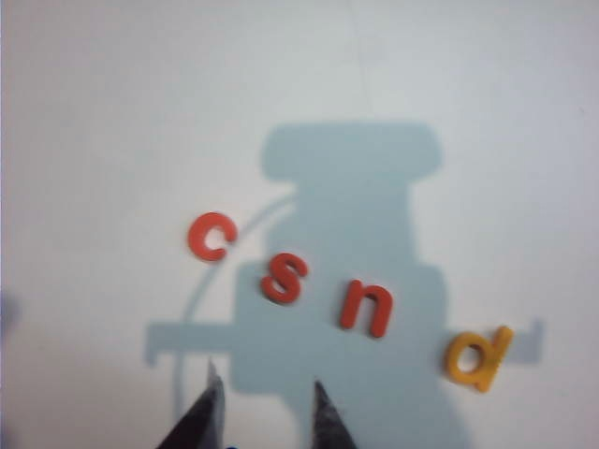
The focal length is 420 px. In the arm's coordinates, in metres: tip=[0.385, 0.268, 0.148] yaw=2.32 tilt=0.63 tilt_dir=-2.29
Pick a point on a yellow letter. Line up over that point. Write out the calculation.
Yellow letter: pixel (478, 357)
Spot straight below the gripper: (307, 317)
Error right in the picture ≈ 0.081 m
Error up in the picture ≈ -0.016 m
Picture right, in the arm's axes = (cos(yaw), sin(yaw)) = (cos(2.32), sin(2.32)) = (-0.681, 0.732)
Picture up, in the arm's axes = (-sin(yaw), cos(yaw)) = (-0.732, -0.681)
Move = error right · picture right + error up · picture up = 0.081 · (-0.681, 0.732) + (-0.016) · (-0.732, -0.681) = (-0.043, 0.070) m
New position = tip + move = (0.385, 0.268) + (-0.043, 0.070) = (0.342, 0.338) m
Distance to move = √((-0.043)² + 0.070²) = 0.082 m
Lined up before moving (within 0.02 m)? 0.082 ≥ 0.02, so no
